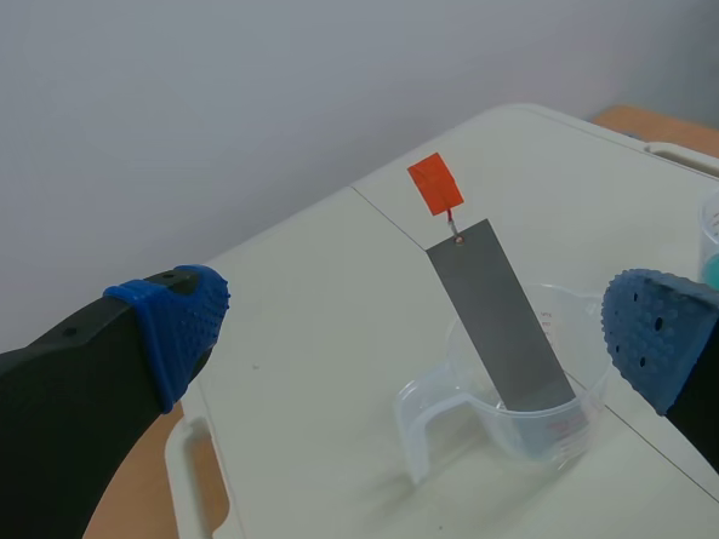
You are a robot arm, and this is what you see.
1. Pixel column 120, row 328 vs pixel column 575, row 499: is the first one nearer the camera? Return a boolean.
true
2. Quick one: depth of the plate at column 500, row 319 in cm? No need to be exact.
It's 29 cm away.
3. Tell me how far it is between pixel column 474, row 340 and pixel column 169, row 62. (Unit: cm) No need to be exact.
I get 51 cm.
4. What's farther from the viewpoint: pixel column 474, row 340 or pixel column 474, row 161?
I'd go with pixel column 474, row 161.
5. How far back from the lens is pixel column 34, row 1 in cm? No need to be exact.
The depth is 50 cm.
